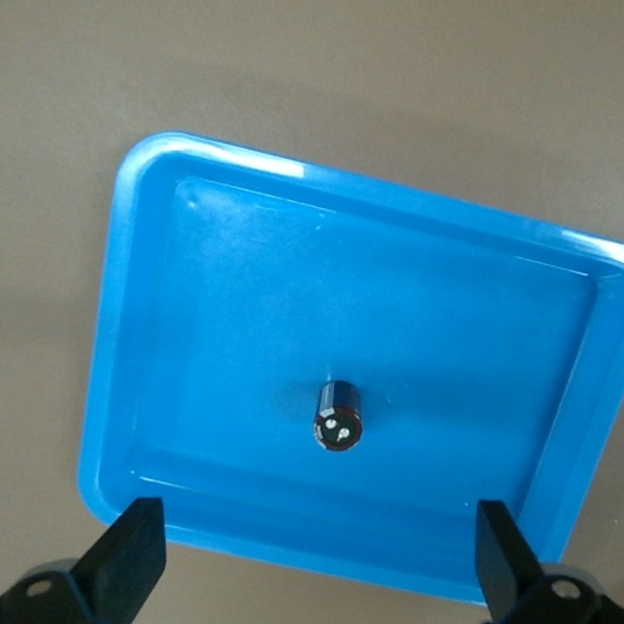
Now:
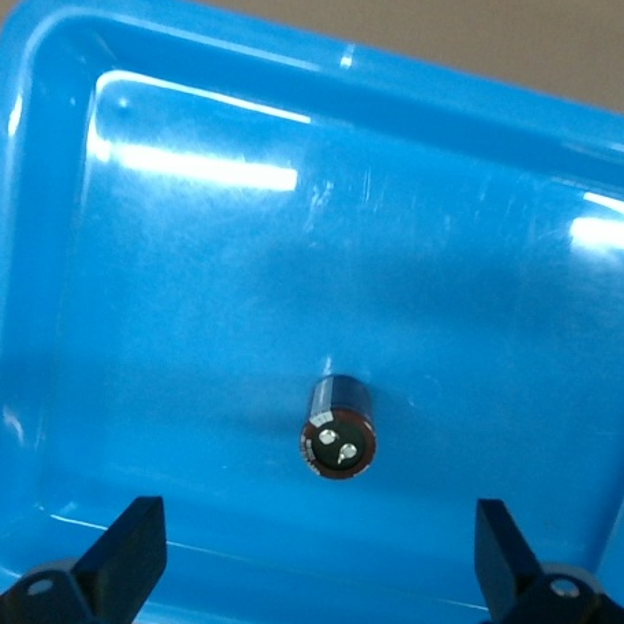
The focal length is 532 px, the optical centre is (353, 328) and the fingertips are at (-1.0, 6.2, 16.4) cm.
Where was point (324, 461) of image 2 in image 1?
[328, 439]
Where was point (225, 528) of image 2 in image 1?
[257, 485]
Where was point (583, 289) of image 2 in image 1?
[508, 323]
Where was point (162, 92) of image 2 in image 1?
[219, 190]
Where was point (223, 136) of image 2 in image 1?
[260, 220]
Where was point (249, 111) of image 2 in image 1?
[278, 203]
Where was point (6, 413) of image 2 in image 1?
[115, 406]
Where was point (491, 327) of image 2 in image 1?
[444, 348]
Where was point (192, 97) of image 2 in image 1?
[239, 193]
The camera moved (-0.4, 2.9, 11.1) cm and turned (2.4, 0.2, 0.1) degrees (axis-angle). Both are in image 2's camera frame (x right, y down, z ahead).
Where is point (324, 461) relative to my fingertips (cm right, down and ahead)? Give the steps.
Match in image 1: (328, 439)
Lens distortion: small
Corrected for the turn = (328, 439) rotated by (-2.4, -0.2, -0.1) degrees = (326, 463)
Parallax in x = 326 - 324 = 2 px, too small to triangulate
Depth ≈ 21.0 cm
Right of the camera = (x - centre x) * depth / focal length = (324 - 353) * 21.0 / 532 = -1.1 cm
Down from the camera = (y - centre y) * depth / focal length = (461 - 328) * 21.0 / 532 = 5.2 cm
From the fingertips = (right, down, depth) - fingertips = (-1.1, 5.2, 21.0) - (-1.0, 6.2, 16.4) = (-0.1, -1.0, 4.6) cm
Between the fingers? no
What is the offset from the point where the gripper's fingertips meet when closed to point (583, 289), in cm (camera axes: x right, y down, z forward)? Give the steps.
Match in image 1: (508, 323)
Lens distortion: small
Corrected for the turn = (508, 323) rotated by (-2.4, -0.2, -0.1) degrees = (506, 345)
Parallax in x = 506 - 583 = -77 px
Pixels from centre = 506 - 353 = 153 px
Depth = (focal length * move right - pixels from centre * move ahead) / parallax = (532 * (-0.4) - 153 * 11.1) / (-77) = (-212.8 - 1698.3) / (-77) = -1911.1 / (-77) = 24.8 cm
Right of the camera = (x - centre x) * depth / focal length = (583 - 353) * 24.8 / 532 = 10.7 cm
Down from the camera = (y - centre y) * depth / focal length = (289 - 328) * 24.8 / 532 = -1.8 cm
From the fingertips = (right, down, depth) - fingertips = (10.7, -1.8, 24.8) - (-1.0, 6.2, 16.4) = (11.7, -8.0, 8.4) cm
Between the fingers? no
